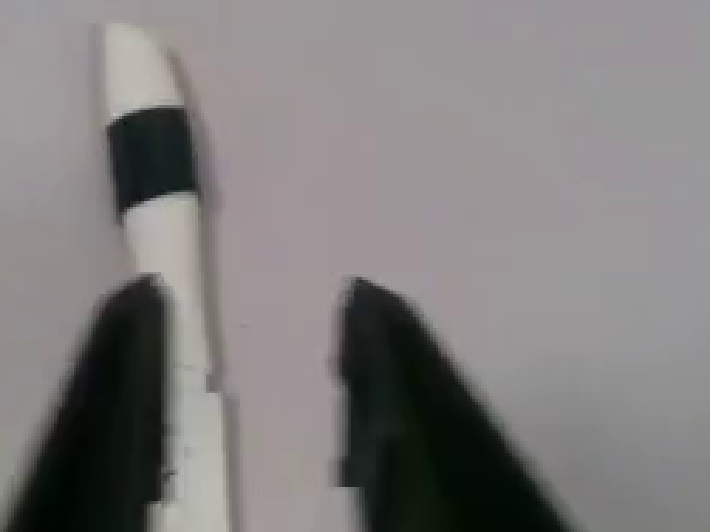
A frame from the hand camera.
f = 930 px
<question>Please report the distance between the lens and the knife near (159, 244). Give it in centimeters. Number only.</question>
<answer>22.5</answer>
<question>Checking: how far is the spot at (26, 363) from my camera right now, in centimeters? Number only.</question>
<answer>22.2</answer>
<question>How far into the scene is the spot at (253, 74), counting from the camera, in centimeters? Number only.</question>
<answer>24.8</answer>
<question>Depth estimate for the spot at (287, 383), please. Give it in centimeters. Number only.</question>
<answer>22.5</answer>
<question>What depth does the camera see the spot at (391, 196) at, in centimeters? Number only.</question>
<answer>24.0</answer>
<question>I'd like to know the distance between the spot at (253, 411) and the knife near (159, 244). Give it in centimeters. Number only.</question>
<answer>4.7</answer>
